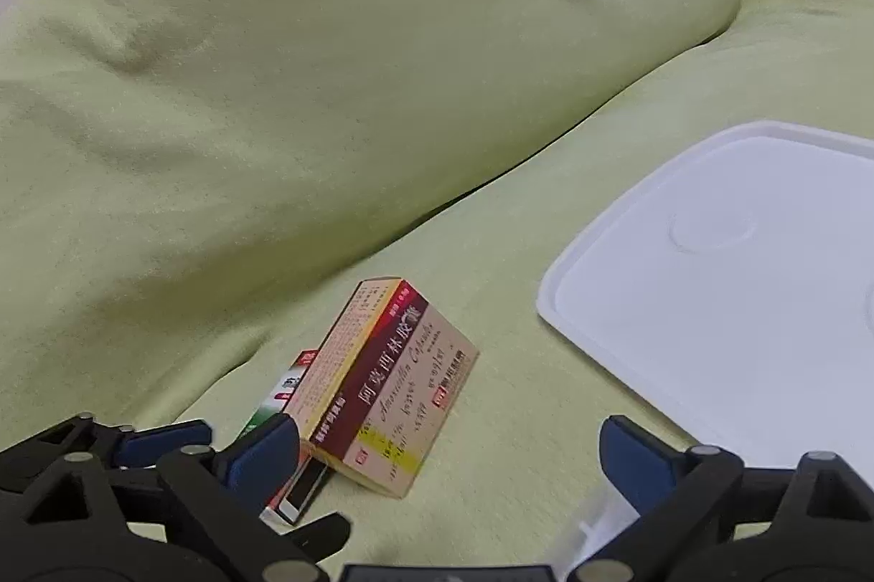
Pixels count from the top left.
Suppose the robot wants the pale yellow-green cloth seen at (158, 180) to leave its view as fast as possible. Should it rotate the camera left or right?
right
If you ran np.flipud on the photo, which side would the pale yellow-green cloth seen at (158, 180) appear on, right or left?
left
